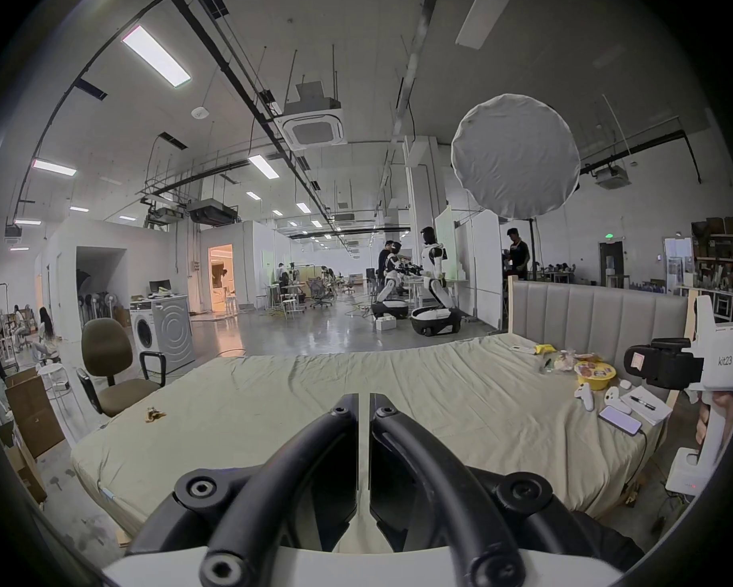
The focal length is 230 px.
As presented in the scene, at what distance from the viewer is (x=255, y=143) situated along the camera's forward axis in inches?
178.66

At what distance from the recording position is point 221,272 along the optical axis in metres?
6.618

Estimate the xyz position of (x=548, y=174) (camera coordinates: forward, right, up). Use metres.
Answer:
(0.958, 1.092, 0.718)

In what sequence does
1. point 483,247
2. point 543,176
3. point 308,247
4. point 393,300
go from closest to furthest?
point 543,176 < point 483,247 < point 393,300 < point 308,247

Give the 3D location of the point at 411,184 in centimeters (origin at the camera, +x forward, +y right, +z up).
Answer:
(607.8, 132.0, 316.4)

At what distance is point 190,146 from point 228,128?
1.479m

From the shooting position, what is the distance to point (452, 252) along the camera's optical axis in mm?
4109

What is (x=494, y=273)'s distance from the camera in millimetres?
2887

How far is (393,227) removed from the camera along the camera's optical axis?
7.547 meters

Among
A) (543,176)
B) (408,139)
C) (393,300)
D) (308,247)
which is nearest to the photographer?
(543,176)

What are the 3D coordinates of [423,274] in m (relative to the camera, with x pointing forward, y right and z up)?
(3.035, 0.774, 0.260)

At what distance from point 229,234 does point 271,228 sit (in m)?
1.547

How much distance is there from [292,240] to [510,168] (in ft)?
23.964

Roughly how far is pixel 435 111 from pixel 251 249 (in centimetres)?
672.4

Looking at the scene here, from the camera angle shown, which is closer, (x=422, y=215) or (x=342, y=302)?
(x=422, y=215)

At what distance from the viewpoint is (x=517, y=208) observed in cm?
124.3

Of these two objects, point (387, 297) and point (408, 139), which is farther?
point (408, 139)

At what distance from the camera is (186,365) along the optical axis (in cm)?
209.2

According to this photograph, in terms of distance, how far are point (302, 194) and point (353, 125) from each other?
3.077 meters

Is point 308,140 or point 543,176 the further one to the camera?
point 308,140

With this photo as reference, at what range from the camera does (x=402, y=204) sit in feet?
24.469

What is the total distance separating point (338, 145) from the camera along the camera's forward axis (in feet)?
20.310

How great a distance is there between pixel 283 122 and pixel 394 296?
384.2cm
